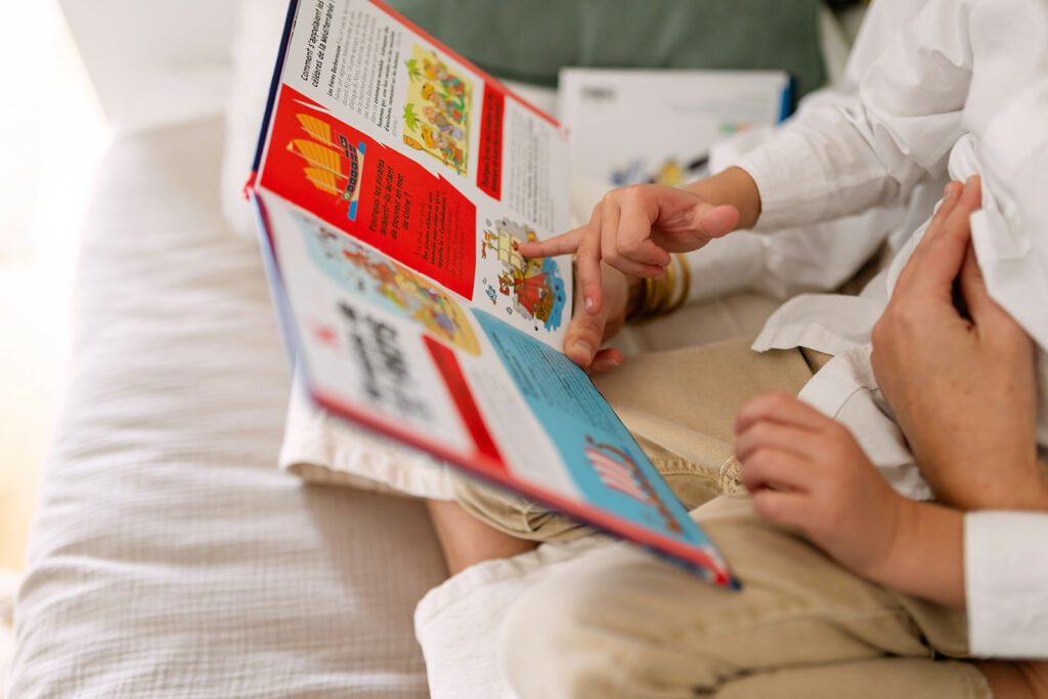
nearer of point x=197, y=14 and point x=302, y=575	Point x=302, y=575
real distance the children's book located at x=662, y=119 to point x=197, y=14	459mm
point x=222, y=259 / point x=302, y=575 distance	326mm
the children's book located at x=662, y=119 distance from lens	1112mm
